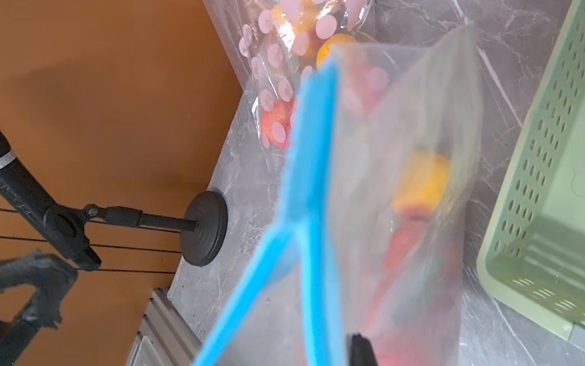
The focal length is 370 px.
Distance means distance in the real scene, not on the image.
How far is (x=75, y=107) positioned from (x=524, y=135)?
57.5 cm

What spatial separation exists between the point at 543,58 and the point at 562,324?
0.23 m

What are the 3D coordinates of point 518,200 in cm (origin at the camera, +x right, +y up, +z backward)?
(17.2, -1.2, -25.7)

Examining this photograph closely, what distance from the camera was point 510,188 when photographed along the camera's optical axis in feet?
0.80

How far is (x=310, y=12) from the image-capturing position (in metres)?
0.41

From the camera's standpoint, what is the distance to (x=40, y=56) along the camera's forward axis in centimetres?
53.1

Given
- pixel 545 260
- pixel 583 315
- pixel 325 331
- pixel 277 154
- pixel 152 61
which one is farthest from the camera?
pixel 152 61

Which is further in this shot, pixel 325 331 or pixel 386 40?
pixel 386 40

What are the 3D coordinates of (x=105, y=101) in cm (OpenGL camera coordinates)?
(-26.9, 11.7, -59.0)

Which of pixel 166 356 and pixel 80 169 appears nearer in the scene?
pixel 80 169

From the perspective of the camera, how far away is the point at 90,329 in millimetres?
688

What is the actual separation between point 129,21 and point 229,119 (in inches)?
8.61

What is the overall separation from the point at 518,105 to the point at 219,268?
47.3cm

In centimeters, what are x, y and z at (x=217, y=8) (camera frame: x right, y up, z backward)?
(-9.8, 22.2, -50.5)

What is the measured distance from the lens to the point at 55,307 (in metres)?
0.18

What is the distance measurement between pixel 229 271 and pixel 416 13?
43.1 centimetres

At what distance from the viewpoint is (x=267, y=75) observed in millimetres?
470

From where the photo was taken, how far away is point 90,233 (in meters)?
0.64

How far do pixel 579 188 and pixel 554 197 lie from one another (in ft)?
0.07

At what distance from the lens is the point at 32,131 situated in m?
0.55

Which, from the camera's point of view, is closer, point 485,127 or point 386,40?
point 485,127

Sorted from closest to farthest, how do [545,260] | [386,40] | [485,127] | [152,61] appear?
1. [545,260]
2. [485,127]
3. [386,40]
4. [152,61]

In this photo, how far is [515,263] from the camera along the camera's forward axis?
11.01 inches
